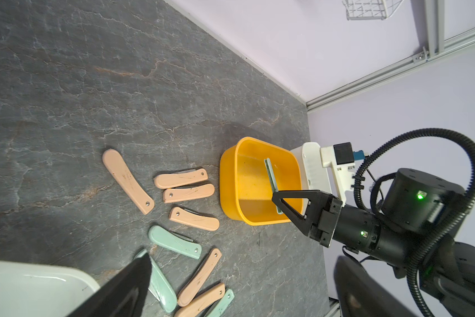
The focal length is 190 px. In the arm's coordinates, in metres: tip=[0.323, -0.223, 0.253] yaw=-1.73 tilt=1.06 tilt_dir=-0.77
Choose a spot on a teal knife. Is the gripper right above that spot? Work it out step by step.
Teal knife: at (168, 240)
Spot straight below the gripper: (112, 244)
Gap right in the picture ~ 0.074 m
Gap up in the picture ~ 0.003 m
Picture right, in the arm's axes = (cos(yaw), sin(yaw)) = (cos(-1.73), sin(-1.73)) = (-0.159, -0.987)
Picture up, in the arm's axes = (-sin(yaw), cos(yaw)) = (0.987, -0.159)
Move = gap right * picture right + gap up * picture up = 0.074 * (-0.159, -0.987) + 0.003 * (0.987, -0.159) = (-0.009, -0.074) m
Target = tip + move = (0.323, -0.223) + (-0.009, -0.074) = (0.314, -0.297) m
Distance to move = sqrt((-0.009)**2 + (-0.074)**2) = 0.075 m
Lined up (within 0.02 m)? 0.075 >= 0.02, so no
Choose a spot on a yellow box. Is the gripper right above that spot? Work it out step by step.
Yellow box: at (248, 205)
Spot straight below the gripper: (112, 244)
Gap right in the picture ~ 0.264 m
Gap up in the picture ~ 0.068 m
Picture right, in the arm's axes = (cos(yaw), sin(yaw)) = (cos(-1.73), sin(-1.73)) = (-0.159, -0.987)
Picture up, in the arm's axes = (-sin(yaw), cos(yaw)) = (0.987, -0.159)
Move = gap right * picture right + gap up * picture up = 0.264 * (-0.159, -0.987) + 0.068 * (0.987, -0.159) = (0.025, -0.271) m
Target = tip + move = (0.323, -0.223) + (0.025, -0.271) = (0.348, -0.494) m
Distance to move = sqrt(0.025**2 + (-0.271)**2) = 0.272 m
Lined up (within 0.02 m)? 0.272 >= 0.02, so no
